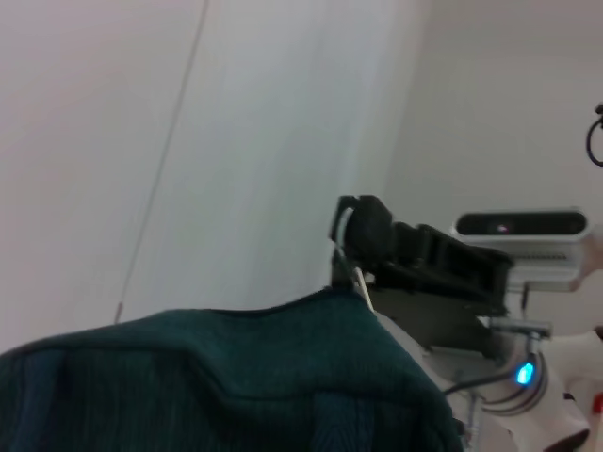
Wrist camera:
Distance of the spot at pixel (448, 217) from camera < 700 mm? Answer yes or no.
no

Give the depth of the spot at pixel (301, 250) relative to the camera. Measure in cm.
109.3

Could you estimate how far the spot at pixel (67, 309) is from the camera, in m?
0.544

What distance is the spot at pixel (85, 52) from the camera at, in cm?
49.0

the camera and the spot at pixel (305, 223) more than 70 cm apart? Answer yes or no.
yes

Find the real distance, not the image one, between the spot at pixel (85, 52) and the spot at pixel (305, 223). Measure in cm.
63.8

